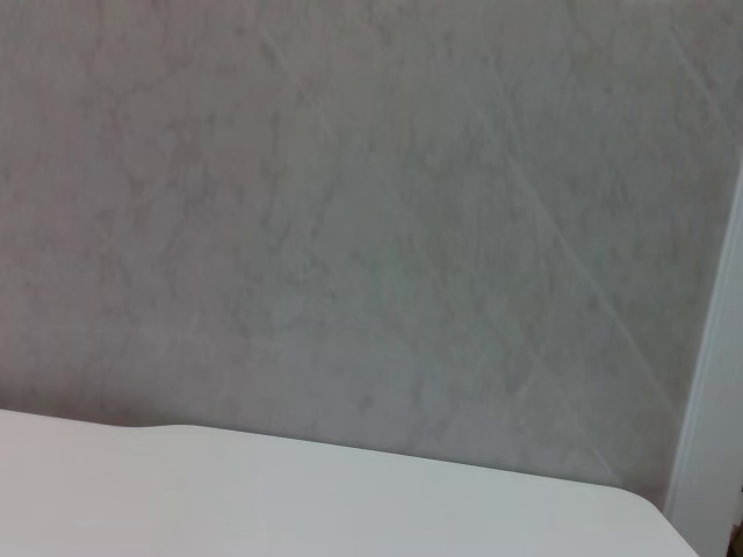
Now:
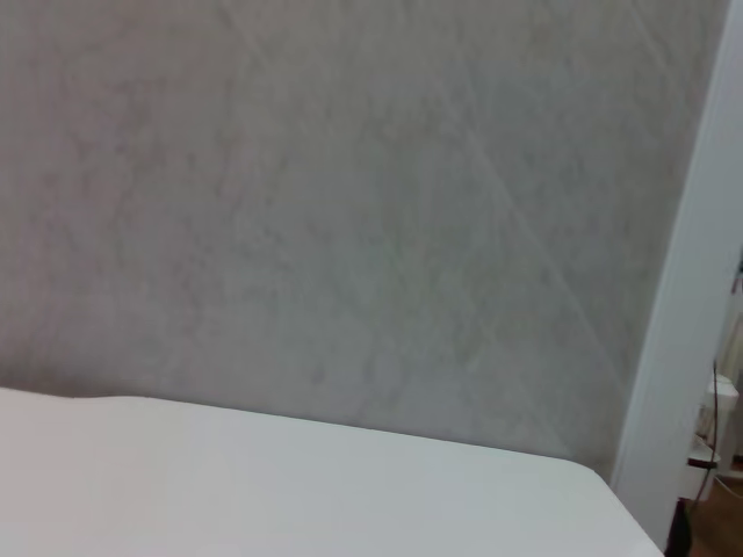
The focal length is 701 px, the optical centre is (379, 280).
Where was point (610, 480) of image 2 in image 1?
[663, 509]
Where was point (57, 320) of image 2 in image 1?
[111, 352]
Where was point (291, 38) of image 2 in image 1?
[336, 75]
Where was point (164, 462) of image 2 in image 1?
[217, 491]
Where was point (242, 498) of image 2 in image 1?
[295, 527]
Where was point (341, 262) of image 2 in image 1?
[387, 291]
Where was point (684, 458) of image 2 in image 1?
[738, 485]
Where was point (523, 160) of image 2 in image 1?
[566, 187]
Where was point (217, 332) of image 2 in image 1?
[265, 361]
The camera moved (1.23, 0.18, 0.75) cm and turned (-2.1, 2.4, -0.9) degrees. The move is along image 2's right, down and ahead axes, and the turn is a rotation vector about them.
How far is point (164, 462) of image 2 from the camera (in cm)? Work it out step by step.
In image 1: (217, 491)
Lens distortion: small
Without the rotation = (217, 491) rotated by (2.1, -2.4, 0.9) degrees = (184, 463)
Shift in x = 184 − 164 = 20 px
Pixels from centre = 184 − 379 = -195 px
Depth = (focal length × move right − pixels from centre × move ahead) / shift = (701 × 1.23 − (-195) × 0.75) / 20 = (862.23 − (-146.25)) / 20 = 1008.48 / 20 = 50.4 cm
